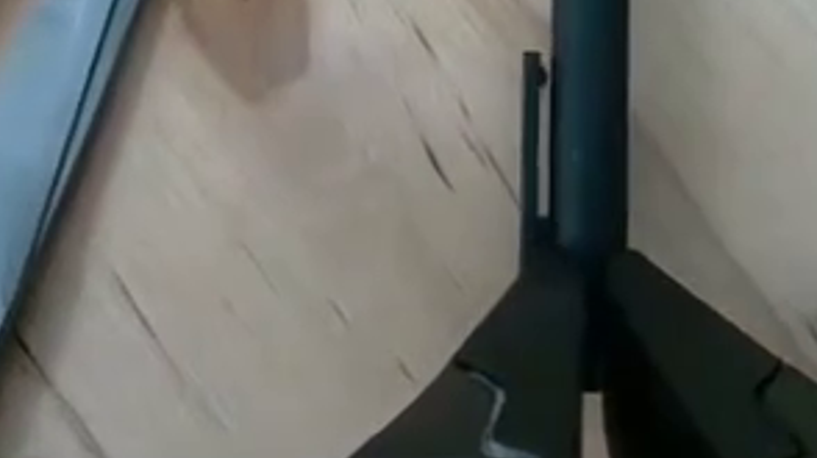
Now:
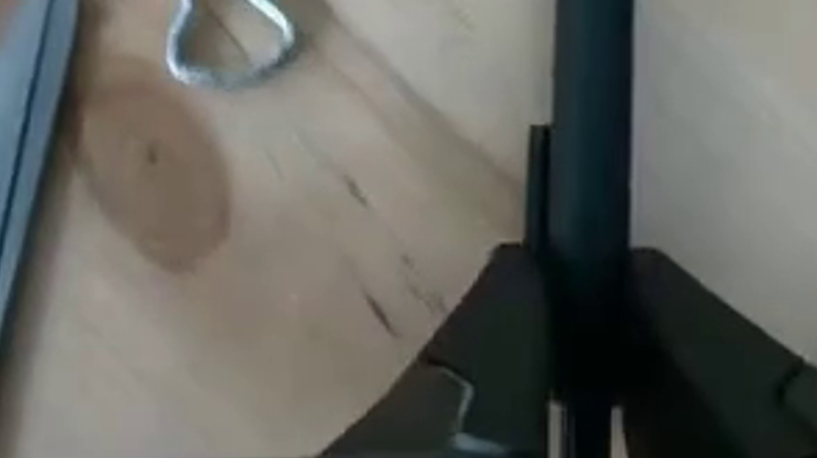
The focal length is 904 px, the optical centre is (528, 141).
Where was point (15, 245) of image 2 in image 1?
[110, 54]
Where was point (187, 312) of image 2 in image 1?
[258, 136]
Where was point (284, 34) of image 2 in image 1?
out of view
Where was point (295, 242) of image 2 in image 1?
[365, 85]
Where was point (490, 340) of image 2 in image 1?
on the gripper
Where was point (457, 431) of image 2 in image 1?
on the gripper
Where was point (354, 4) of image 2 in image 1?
out of view
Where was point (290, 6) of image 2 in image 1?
out of view
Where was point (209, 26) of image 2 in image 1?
out of view
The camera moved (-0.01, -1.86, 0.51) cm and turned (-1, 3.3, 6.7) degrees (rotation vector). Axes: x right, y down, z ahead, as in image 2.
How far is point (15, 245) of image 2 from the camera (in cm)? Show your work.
Match in image 1: (110, 54)
Lens distortion: small
Corrected for the turn = (110, 54) rotated by (1, -3.3, -6.7) degrees = (36, 89)
Parallax in y = 89 - 245 = -156 px
Pixels from centre = 89 - 141 = -52 px
Depth = (focal length * move down - pixels from centre * move ahead) / parallax = (904 * (-1.86) - (-52) * 0.51) / (-156) = (-1681.44 - (-26.52)) / (-156) = -1654.92 / (-156) = 10.6 cm
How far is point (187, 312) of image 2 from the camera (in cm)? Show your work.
Match in image 1: (258, 136)
Lens distortion: small
Corrected for the turn = (258, 136) rotated by (1, -3.3, -6.7) degrees = (201, 155)
Parallax in y = 155 - 312 = -157 px
Pixels from centre = 155 - 141 = 14 px
Depth = (focal length * move down - pixels from centre * move ahead) / parallax = (904 * (-1.86) - 14 * 0.51) / (-157) = (-1681.44 - 7.14) / (-157) = -1688.58 / (-157) = 10.8 cm
